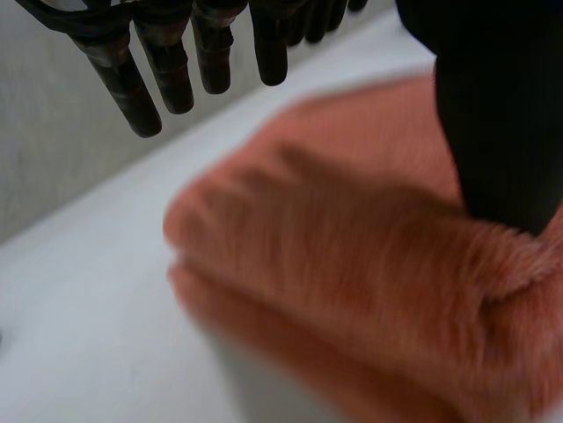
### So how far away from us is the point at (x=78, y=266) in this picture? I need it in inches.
13

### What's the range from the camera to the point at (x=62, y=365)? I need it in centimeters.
22

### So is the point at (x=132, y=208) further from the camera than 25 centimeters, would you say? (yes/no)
yes

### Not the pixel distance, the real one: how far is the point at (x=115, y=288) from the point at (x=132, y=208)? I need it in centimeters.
17

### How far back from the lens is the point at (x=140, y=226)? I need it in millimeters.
355

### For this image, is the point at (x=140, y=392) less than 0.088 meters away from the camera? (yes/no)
no

